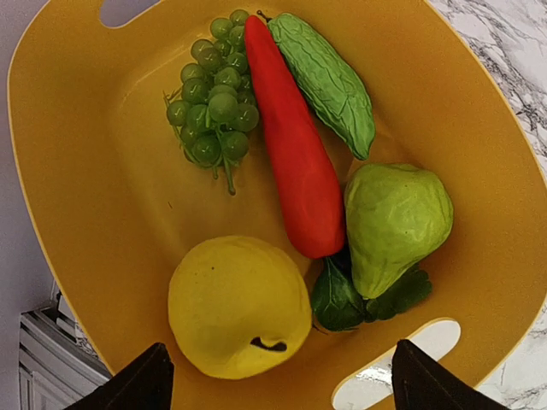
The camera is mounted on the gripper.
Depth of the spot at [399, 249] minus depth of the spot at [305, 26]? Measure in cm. -3.4 centimetres
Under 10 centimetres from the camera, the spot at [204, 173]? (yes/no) No
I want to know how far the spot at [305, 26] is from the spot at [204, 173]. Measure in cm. 13.6 centimetres
